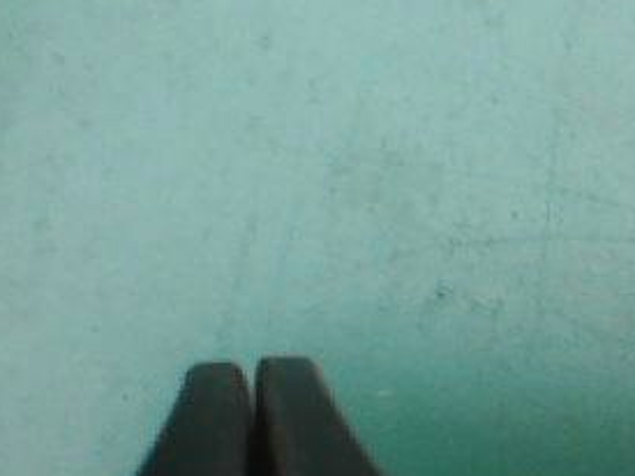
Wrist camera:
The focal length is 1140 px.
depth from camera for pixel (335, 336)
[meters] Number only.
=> 0.291
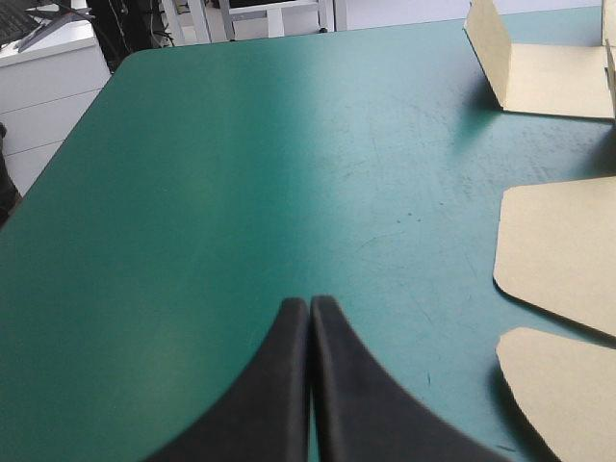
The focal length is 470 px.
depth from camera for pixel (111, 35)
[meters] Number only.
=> 1.845
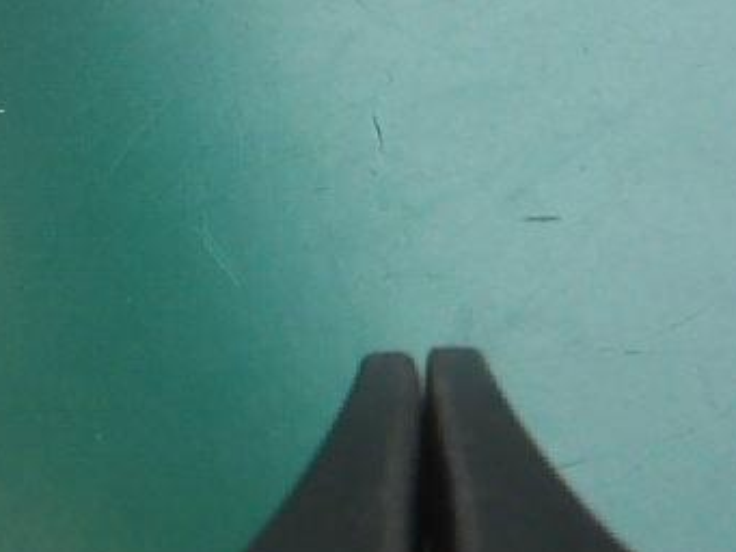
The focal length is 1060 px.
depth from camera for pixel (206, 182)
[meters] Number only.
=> 0.296
